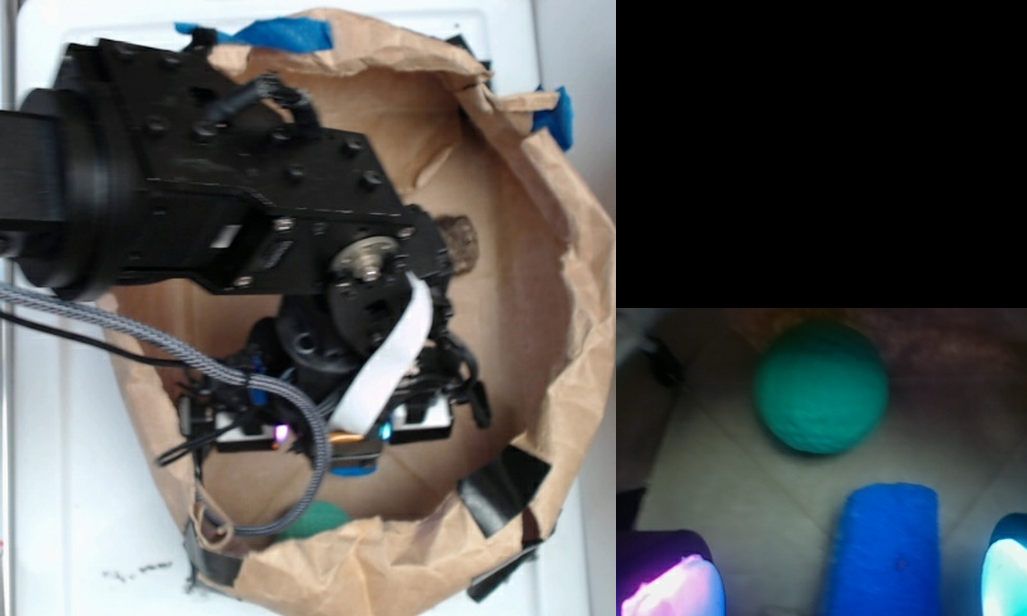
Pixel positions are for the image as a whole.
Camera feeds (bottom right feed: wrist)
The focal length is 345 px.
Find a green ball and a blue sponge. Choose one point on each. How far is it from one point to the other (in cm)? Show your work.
Green ball: at (821, 386), depth ≈ 9.2 cm
Blue sponge: at (881, 583), depth ≈ 7.7 cm
Gap in the image plane ≈ 4.8 cm
Depth gap = 9.2 − 7.7 = 1.5 cm
Distance = √(gap in the image plane² + depth gap²) = √(4.8² + 1.5²) = 5.0 cm
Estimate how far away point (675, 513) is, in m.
0.106
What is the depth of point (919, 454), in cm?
11.5
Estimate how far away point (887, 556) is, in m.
0.080
